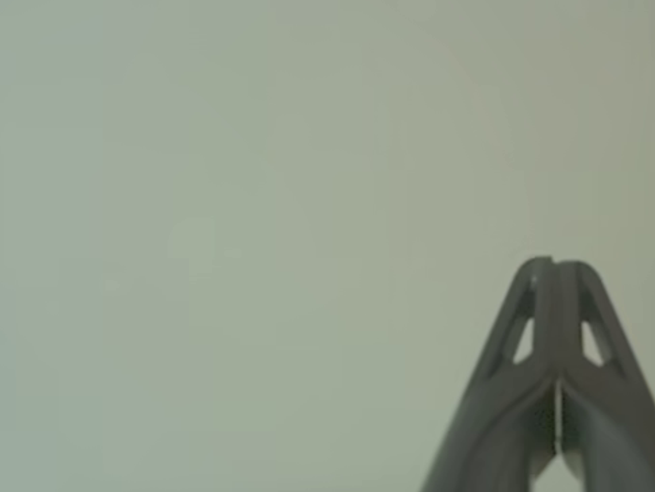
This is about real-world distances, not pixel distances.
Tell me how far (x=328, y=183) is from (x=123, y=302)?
266 mm

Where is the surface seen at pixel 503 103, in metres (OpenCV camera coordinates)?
(0.172, -0.145, 0.649)

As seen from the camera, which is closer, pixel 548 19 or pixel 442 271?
pixel 548 19

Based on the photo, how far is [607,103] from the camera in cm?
62.4

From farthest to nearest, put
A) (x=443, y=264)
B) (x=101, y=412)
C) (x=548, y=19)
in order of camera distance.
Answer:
(x=101, y=412) > (x=443, y=264) > (x=548, y=19)

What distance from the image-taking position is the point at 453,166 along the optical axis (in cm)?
68.3

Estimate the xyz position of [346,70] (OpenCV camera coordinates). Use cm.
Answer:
(2.0, -16.7, 65.8)

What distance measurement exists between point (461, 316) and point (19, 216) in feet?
1.48

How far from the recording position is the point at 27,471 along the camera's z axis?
0.91 m

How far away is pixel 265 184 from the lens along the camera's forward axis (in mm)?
719

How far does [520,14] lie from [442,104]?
11.5 cm

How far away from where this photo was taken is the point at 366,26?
641mm

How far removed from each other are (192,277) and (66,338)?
0.509 ft

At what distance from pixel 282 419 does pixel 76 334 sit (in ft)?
0.78

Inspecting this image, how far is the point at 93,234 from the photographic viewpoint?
0.77 m

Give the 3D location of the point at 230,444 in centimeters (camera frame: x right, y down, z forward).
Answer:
(-11.2, 24.0, 85.8)

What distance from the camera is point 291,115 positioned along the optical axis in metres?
0.68

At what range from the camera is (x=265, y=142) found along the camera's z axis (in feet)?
2.30

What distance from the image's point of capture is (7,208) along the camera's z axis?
0.75 m

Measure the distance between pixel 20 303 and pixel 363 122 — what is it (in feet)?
1.33

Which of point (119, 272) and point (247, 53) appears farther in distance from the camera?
point (119, 272)

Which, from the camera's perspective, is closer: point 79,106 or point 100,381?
point 79,106

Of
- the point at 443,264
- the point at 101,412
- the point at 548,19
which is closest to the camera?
the point at 548,19
